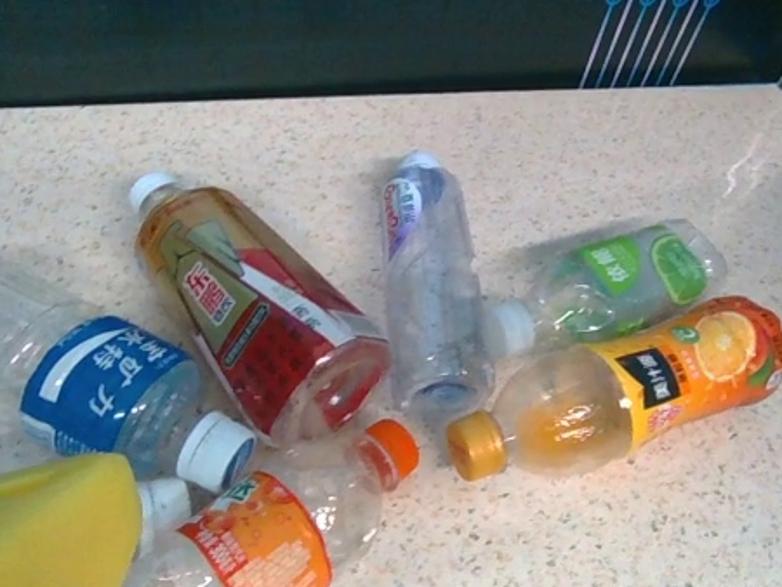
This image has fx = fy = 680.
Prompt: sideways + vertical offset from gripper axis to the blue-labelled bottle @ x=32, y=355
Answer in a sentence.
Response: You'd move 18.6 centimetres left and 9.7 centimetres down.

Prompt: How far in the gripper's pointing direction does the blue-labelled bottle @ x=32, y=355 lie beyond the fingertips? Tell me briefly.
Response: About 16.0 centimetres, forward only.

